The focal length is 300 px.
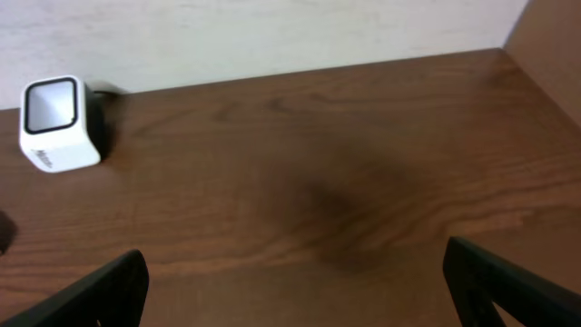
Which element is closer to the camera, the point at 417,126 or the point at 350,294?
the point at 350,294

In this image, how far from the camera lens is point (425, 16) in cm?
50.4

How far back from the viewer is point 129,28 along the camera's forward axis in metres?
0.447

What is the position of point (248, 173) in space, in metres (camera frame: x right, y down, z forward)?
(-0.057, 0.017, 0.426)

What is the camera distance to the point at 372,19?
0.494 metres

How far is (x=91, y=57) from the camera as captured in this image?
47.6 cm

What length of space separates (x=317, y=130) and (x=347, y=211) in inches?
5.77

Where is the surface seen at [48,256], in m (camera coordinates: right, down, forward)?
(-0.300, 0.118, 0.366)

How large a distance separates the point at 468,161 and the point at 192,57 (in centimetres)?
46.8

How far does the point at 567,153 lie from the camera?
1.392ft

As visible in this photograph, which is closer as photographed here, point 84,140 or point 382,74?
point 84,140

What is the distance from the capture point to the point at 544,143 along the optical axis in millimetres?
437

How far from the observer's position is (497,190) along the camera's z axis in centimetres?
39.4

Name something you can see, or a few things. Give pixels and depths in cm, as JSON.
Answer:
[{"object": "pale wall", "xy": [271, 36], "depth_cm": 49.2}]

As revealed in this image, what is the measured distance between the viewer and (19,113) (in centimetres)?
52.4

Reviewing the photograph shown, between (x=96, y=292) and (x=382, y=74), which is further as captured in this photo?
(x=382, y=74)

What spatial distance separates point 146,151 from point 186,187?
10.4cm

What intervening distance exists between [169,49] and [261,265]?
375 mm
